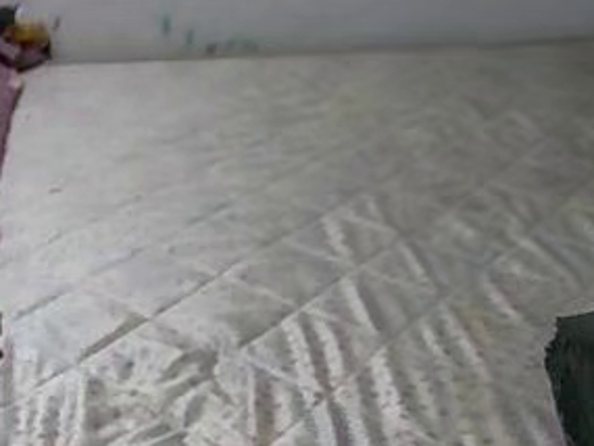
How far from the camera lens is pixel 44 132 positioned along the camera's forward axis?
3.801 feet

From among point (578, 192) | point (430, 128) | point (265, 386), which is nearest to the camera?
point (265, 386)

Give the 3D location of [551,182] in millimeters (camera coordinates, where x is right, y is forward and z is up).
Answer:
(300, 1061, 46)

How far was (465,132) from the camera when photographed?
3.923ft

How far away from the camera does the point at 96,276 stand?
83.3cm

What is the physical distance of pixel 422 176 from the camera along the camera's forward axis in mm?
1066

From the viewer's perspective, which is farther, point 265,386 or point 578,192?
point 578,192

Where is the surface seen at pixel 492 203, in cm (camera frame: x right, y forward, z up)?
(22.0, 100.3, 2.0)

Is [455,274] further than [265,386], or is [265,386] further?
[455,274]

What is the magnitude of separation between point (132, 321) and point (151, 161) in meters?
0.360

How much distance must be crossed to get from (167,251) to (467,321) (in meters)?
0.308

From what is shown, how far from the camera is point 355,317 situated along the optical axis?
2.577 feet

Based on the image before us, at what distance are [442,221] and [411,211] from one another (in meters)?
0.038

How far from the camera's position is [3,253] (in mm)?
868

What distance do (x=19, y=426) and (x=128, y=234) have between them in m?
0.311

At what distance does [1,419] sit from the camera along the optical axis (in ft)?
2.102

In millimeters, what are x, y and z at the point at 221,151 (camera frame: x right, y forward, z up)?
(-99, 1115, 91)

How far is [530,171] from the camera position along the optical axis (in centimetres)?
108.3

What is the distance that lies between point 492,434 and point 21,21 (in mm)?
1059

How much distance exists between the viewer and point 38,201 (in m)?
0.972

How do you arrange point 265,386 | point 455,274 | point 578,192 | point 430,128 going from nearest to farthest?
point 265,386 < point 455,274 < point 578,192 < point 430,128

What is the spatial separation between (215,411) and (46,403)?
137 mm
